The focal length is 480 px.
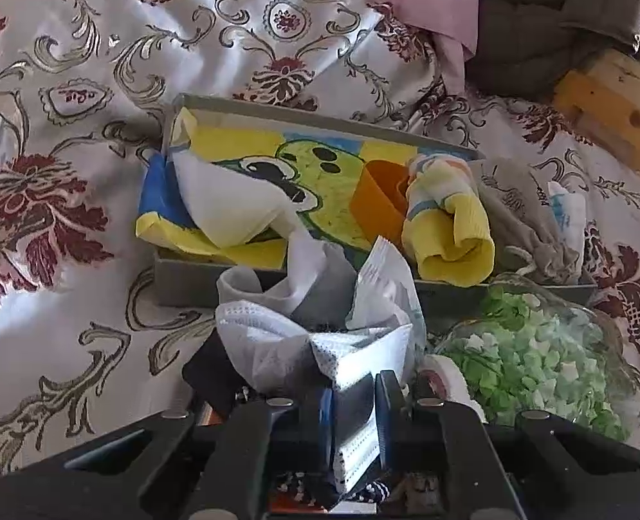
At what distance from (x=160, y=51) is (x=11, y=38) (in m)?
0.165

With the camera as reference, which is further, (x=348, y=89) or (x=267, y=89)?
(x=348, y=89)

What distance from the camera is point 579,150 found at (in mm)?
544

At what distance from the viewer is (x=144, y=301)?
0.276 metres

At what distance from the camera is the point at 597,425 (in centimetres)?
24.1

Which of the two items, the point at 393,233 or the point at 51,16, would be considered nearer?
the point at 393,233

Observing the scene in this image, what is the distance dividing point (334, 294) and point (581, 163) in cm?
42.7

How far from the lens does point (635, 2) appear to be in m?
0.537

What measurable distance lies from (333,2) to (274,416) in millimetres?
632

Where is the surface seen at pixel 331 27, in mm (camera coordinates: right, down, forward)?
(11, -300, 571)

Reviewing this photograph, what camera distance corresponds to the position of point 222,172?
0.345 m

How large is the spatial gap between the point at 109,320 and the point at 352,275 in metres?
0.140

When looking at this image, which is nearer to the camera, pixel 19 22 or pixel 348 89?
pixel 19 22

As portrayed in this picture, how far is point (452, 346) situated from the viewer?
0.847 ft

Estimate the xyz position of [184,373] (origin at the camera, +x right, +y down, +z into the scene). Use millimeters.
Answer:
(-58, 47, 194)

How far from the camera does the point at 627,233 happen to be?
1.527 ft

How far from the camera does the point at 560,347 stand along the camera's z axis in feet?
0.904

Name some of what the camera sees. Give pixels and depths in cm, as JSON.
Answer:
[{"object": "grey tray", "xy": [195, 273], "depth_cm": 26.6}]
